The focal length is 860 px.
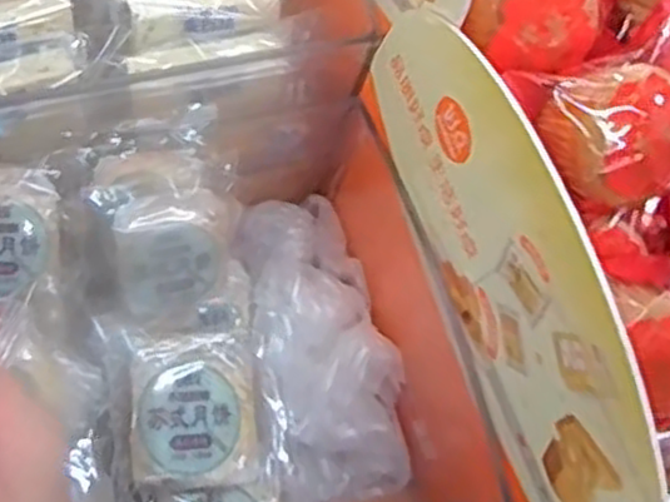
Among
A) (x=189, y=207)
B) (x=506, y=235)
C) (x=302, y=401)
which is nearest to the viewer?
(x=506, y=235)

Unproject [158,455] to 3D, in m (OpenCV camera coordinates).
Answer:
(-0.093, 0.104, 0.456)

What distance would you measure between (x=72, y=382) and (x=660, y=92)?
1.109ft

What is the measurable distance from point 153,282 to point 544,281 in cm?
20.9

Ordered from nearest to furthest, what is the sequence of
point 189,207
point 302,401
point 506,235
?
point 506,235, point 189,207, point 302,401

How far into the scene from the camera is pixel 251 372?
0.491m

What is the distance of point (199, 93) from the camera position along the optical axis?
490 mm

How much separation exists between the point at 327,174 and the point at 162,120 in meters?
0.165

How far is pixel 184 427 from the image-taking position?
0.462 m

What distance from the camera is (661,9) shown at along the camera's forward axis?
18.98 inches

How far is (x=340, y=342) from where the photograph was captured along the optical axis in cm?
56.2

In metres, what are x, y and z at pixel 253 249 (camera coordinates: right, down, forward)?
(-0.055, -0.002, 0.565)

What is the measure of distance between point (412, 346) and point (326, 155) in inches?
5.64

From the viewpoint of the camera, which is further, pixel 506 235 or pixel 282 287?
pixel 282 287

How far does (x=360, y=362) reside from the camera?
0.553 metres

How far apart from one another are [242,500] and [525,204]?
22.0 cm

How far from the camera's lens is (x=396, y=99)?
50.4cm

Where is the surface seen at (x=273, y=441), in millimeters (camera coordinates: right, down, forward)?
(-36, 101, 487)

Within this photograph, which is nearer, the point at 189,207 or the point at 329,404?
the point at 189,207

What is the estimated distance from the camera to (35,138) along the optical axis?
46.1 cm

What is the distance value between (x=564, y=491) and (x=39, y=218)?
0.957 ft

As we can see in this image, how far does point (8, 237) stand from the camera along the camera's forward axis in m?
0.436
